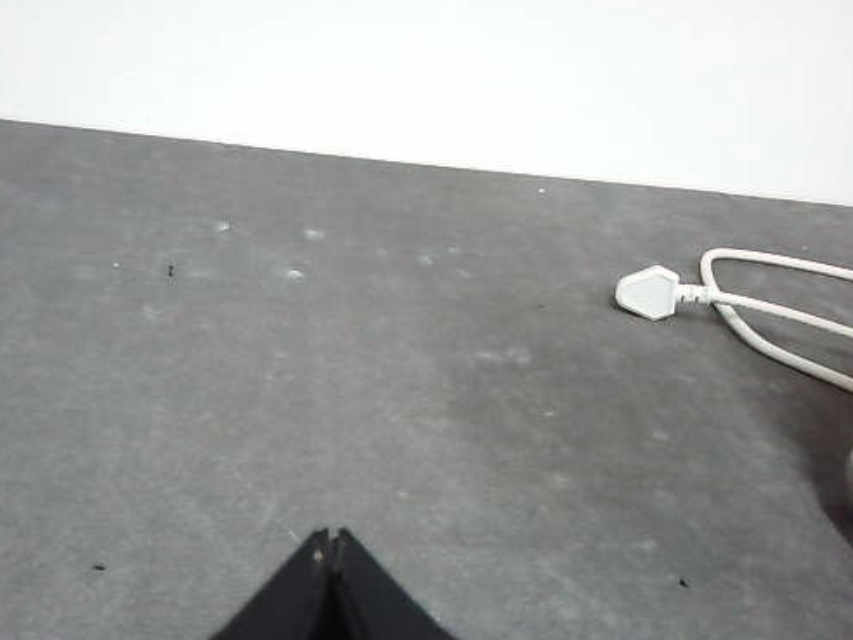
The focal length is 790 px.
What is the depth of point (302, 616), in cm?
9.9
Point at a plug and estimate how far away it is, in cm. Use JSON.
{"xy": [647, 292], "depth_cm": 50.7}
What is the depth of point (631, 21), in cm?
67.8
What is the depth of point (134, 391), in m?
0.367
